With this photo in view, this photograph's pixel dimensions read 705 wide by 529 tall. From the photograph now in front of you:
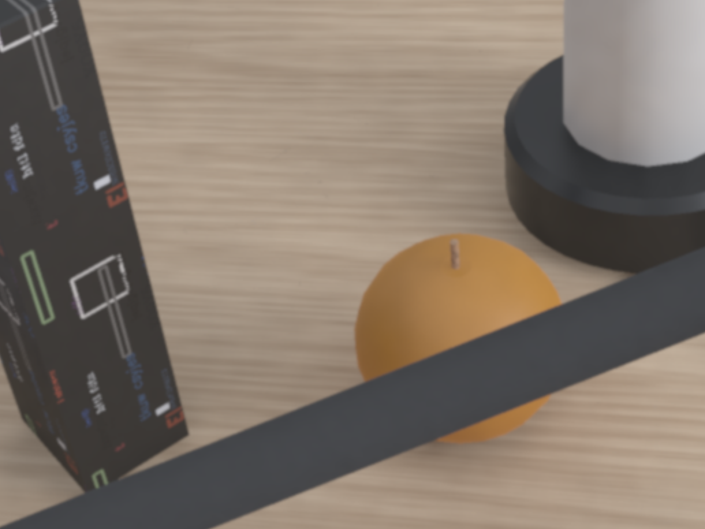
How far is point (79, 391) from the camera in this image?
469mm

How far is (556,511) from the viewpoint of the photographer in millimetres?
476

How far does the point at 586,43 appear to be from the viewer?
0.519 metres

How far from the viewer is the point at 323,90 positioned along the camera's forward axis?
2.126 ft

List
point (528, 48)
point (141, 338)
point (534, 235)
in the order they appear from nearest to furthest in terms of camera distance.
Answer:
point (141, 338) < point (534, 235) < point (528, 48)

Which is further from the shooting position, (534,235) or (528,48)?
(528,48)

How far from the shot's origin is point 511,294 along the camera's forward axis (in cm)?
46.6

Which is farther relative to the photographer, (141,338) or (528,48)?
(528,48)

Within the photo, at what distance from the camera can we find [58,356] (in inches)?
17.93

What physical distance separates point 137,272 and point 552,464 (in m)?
0.145

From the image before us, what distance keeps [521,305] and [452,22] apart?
0.241m

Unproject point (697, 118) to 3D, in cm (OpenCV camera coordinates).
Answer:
(11.7, -4.9, 52.8)

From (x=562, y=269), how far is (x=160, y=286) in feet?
0.482

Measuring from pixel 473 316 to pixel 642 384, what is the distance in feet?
0.270

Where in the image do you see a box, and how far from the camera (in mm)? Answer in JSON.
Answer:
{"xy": [36, 198], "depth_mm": 420}

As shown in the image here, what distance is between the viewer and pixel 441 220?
1.905 ft

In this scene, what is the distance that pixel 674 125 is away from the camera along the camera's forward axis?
527 mm

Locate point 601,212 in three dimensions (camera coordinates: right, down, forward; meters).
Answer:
(0.085, -0.018, 0.531)
